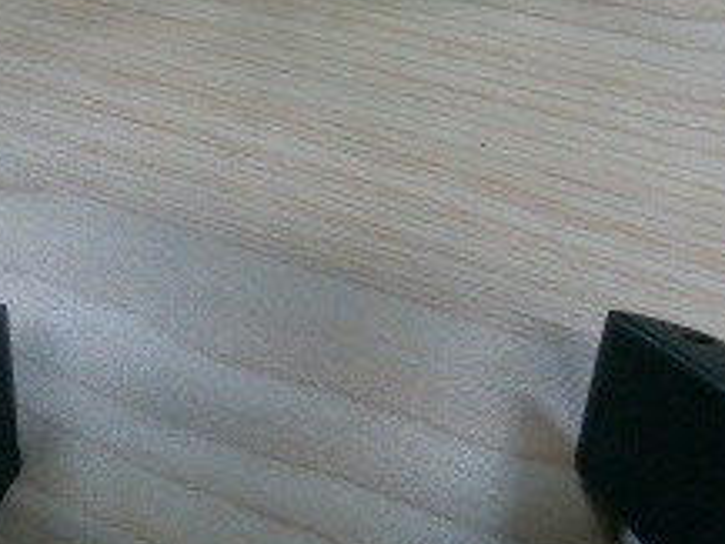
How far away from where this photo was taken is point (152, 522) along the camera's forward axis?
93mm

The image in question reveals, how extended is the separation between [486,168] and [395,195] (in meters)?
0.018

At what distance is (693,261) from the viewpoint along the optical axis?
0.430 feet

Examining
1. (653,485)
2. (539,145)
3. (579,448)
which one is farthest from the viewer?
(539,145)

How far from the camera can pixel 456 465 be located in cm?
10.5

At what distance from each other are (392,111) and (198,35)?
4.1 centimetres

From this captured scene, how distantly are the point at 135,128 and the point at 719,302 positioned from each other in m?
0.102

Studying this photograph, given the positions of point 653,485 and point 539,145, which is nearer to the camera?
point 653,485

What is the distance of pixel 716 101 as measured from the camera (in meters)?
0.152

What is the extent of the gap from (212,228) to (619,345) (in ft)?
0.209

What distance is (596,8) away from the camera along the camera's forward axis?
0.531ft

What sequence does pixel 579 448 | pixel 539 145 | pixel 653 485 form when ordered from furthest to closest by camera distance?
pixel 539 145 > pixel 579 448 > pixel 653 485

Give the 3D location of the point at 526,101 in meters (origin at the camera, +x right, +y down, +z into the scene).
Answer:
(0.029, -0.031, 0.145)

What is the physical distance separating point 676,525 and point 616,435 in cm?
1.2

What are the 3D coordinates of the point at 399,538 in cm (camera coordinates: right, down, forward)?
(0.5, 3.6, 9.8)

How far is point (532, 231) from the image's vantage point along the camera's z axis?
0.129 meters

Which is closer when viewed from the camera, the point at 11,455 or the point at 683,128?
the point at 11,455

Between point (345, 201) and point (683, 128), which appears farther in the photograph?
point (683, 128)

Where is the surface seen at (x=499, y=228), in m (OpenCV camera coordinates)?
(0.022, -0.007, 0.129)

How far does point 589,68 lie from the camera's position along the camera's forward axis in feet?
0.499

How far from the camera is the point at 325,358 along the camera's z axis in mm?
111

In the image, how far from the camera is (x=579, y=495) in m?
0.106

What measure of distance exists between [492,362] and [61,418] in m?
0.065
